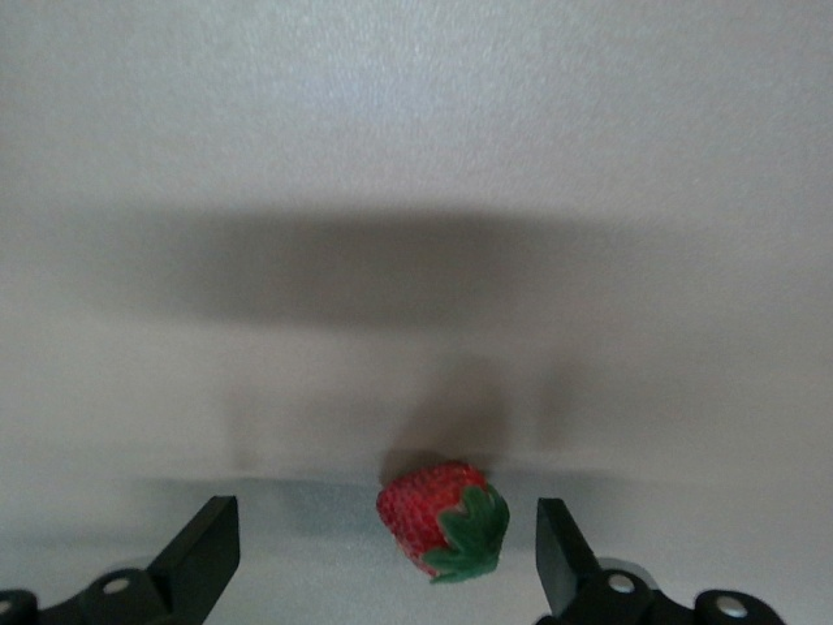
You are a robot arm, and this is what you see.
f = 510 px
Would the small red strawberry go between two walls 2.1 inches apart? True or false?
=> true
